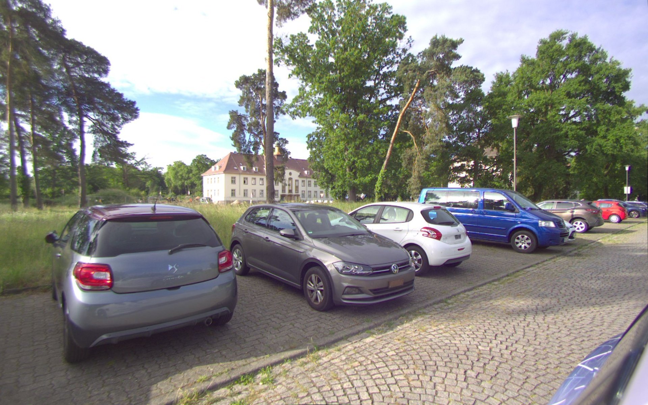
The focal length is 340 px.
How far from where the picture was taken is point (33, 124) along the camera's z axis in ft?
116

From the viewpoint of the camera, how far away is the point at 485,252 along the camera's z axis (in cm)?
979

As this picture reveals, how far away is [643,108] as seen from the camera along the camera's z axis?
228ft

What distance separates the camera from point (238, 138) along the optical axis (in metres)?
52.5

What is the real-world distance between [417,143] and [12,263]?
125 feet

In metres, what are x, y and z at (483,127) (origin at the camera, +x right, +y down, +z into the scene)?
(23.18, -9.73, 47.38)

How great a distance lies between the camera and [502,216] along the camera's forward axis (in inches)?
417

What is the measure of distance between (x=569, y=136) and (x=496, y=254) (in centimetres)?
4828

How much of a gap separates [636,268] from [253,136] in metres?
51.7

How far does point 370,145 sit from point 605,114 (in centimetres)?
3780

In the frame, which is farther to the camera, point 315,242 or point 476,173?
point 476,173

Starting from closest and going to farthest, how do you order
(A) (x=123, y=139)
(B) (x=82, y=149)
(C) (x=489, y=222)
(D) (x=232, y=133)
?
(C) (x=489, y=222) < (B) (x=82, y=149) < (A) (x=123, y=139) < (D) (x=232, y=133)

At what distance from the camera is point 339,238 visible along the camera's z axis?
4.92 meters

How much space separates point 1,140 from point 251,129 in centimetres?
3109

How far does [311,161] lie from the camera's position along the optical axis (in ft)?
259

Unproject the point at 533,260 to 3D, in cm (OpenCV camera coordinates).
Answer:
(547, 153, 858)

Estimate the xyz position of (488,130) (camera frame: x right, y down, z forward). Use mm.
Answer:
(23623, -9227, 46841)

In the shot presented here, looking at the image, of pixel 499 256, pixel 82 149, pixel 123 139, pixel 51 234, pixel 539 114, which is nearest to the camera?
pixel 51 234

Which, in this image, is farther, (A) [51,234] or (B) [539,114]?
(B) [539,114]

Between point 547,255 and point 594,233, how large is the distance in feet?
29.1

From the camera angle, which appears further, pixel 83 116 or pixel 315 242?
pixel 83 116

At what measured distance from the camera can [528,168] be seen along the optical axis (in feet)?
146

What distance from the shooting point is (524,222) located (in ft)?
33.2
